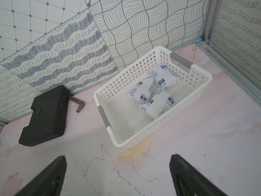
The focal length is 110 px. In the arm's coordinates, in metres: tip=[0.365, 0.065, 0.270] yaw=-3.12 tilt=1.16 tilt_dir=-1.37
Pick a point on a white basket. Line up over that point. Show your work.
White basket: at (131, 138)
Where the gripper would land: (154, 180)
Gap right in the picture ≈ -0.029 m
Gap up in the picture ≈ 0.077 m
Picture right, in the arm's axes = (cos(yaw), sin(yaw)) = (cos(-3.12), sin(-3.12)) = (-1.000, -0.022)
Picture up, in the arm's axes = (-sin(yaw), cos(yaw)) = (0.022, -1.000)
Move = gap right × picture right + gap up × picture up = -0.029 × (-1.000, -0.022) + 0.077 × (0.022, -1.000) = (0.031, -0.076) m
New position = tip + move = (0.365, 0.065) + (0.031, -0.076) = (0.396, -0.011) m
Distance to move = √(0.031² + (-0.076)²) = 0.082 m
Already lined up (within 0.02 m)? 0.082 ≥ 0.02, so no
